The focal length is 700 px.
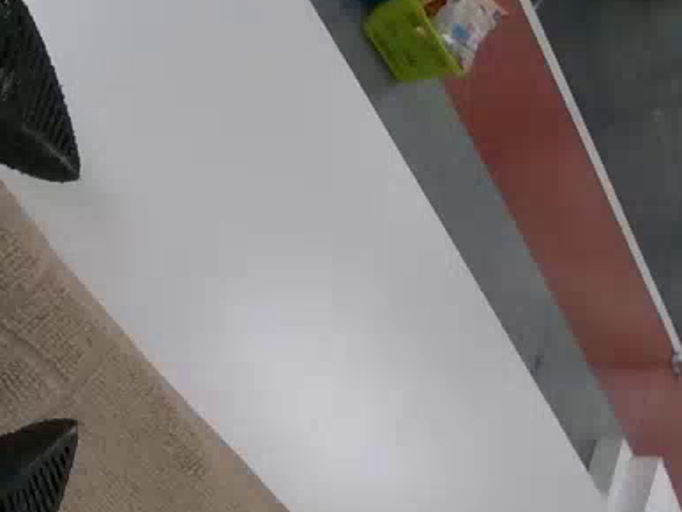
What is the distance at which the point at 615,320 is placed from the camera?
287.4 centimetres

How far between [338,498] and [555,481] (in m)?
0.212

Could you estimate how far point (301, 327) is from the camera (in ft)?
1.006

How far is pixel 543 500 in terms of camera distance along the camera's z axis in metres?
0.437

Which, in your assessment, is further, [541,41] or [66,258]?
[541,41]

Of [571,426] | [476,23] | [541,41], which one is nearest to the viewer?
[476,23]

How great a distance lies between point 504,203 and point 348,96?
2.007 metres

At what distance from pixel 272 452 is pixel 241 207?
4.06 inches

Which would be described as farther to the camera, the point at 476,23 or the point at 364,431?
the point at 476,23

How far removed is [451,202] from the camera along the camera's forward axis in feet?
6.684

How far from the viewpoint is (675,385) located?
10.926ft

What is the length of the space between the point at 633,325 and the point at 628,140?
3.230 ft

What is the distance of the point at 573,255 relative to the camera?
2659mm

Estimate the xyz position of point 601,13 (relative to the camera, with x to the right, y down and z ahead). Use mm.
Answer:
(1284, -1196, 3502)

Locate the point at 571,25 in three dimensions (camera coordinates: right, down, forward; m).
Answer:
(1.015, -1.014, 3.127)

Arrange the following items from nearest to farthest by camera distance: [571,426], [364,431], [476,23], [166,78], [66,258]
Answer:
[66,258]
[166,78]
[364,431]
[476,23]
[571,426]

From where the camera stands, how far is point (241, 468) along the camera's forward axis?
0.267m

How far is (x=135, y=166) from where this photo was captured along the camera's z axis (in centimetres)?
25.9

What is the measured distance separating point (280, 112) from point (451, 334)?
15.9 cm

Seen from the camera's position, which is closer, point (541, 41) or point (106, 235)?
point (106, 235)

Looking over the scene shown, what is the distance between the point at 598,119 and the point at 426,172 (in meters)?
1.563

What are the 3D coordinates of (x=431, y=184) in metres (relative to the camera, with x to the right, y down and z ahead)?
(0.255, -0.199, 1.977)

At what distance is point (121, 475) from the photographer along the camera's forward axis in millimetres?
229
